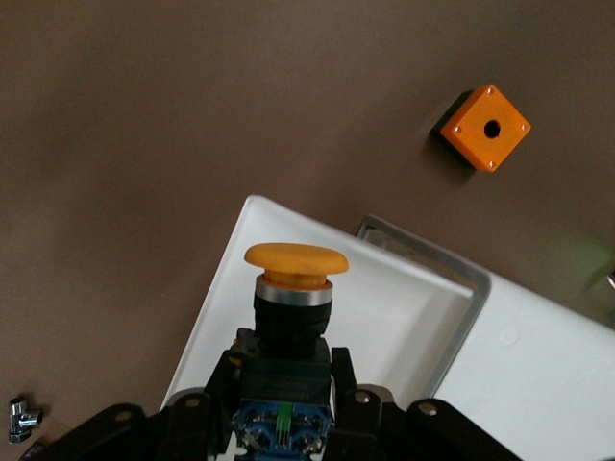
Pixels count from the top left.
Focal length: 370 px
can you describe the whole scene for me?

a black gripper is holding a push button with a yellow-orange cap above a brown surface. there's white and grey tray-like stuff underneath it, and an orange and black box sits off to the upper right. a small shiny metal piece lies near the lower left corner.

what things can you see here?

there's a push button with a mushroom-shaped top held in a black gripper, an orange and black box with a hole in it, white and grey trays, and a shiny metal fitting on a brown surface.

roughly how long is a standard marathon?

about 42 kilometres

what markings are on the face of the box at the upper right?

it has a round dark hole in the middle and small screws near its corners.

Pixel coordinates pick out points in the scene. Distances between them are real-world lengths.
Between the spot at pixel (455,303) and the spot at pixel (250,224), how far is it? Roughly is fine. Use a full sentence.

The distance separating the spot at pixel (250,224) and the spot at pixel (455,303) is roughly 16 cm.

